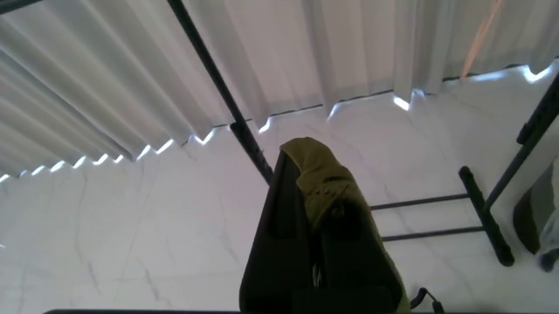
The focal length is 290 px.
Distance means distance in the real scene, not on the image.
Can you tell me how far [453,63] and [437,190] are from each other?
0.680 meters

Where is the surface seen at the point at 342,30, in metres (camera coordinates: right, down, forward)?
(0.294, -0.584, 1.274)

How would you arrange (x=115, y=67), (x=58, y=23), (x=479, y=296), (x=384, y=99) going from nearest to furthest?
(x=479, y=296)
(x=58, y=23)
(x=115, y=67)
(x=384, y=99)

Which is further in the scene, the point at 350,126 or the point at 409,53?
the point at 350,126

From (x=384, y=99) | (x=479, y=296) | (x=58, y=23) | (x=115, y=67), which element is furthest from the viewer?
(x=384, y=99)

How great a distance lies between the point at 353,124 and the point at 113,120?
1362mm

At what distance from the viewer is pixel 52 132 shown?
1.681 metres

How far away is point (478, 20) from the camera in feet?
3.966

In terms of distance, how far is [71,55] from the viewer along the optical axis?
4.245ft

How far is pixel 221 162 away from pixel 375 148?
843 mm

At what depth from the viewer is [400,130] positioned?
142.0cm

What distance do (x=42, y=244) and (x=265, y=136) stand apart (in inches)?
57.85

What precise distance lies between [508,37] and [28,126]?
259.9 cm

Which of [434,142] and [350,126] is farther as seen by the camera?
[350,126]

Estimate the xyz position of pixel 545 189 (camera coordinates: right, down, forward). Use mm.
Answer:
(788, 89, 825)

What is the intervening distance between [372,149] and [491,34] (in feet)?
2.402

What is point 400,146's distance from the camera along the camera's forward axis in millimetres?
1370

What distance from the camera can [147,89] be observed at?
1.494m

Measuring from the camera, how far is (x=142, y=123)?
167.3 cm

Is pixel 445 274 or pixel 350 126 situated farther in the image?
pixel 350 126

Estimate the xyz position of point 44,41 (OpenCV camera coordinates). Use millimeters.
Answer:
(-1034, -523, 1231)

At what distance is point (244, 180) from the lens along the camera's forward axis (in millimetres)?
1520

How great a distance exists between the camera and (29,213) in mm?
1844
